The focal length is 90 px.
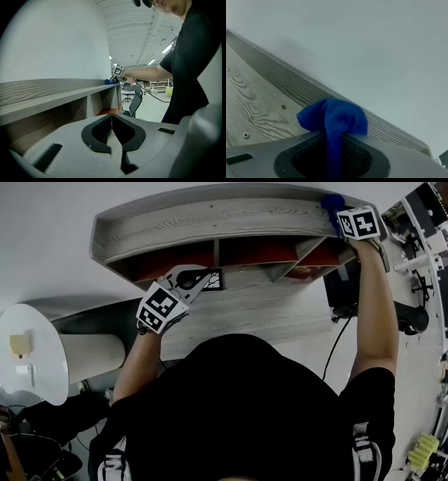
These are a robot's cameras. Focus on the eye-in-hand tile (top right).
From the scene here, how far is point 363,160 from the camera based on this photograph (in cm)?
6.2

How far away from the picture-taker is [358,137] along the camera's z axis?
8.6 cm

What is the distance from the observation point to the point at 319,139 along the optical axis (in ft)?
0.274

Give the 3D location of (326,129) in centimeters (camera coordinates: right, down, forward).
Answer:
(-1.2, 4.7, 9.7)

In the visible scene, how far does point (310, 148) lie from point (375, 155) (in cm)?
5.5

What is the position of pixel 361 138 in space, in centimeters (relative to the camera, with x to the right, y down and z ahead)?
(2.6, 5.2, 8.3)

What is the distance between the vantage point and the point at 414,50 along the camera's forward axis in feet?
0.687

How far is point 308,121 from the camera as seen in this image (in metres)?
0.121

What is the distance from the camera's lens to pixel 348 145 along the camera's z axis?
0.082 m

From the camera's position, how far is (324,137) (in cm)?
9.1

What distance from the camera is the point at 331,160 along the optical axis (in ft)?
0.293

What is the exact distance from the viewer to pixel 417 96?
0.893ft

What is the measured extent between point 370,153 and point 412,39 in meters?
0.313

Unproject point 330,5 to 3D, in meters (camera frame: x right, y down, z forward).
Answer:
(-0.018, -0.263, 0.216)
